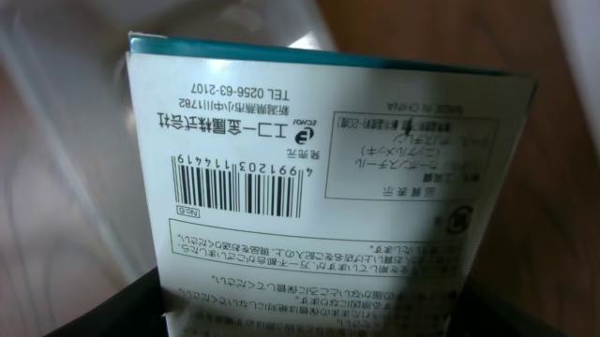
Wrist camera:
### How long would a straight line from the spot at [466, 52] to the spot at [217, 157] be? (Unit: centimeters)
35.2 cm

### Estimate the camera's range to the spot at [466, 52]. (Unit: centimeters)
32.4 cm

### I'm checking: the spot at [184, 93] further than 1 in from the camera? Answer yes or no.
Yes

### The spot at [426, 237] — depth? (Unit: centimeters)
6.1 cm

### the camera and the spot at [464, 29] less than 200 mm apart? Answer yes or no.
No

